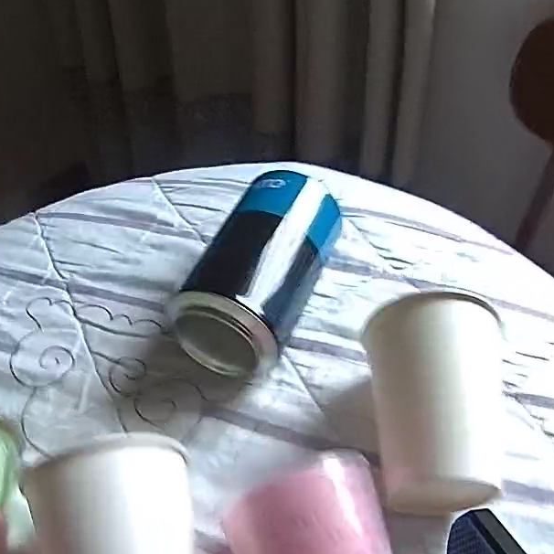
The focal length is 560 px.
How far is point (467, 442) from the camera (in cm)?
20.8
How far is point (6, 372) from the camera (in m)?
0.313
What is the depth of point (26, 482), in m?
0.205
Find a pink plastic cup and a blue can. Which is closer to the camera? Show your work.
Pink plastic cup: at (306, 536), depth ≈ 19.0 cm
Blue can: at (246, 292), depth ≈ 26.5 cm
Depths: 19.0 < 26.5
Answer: pink plastic cup
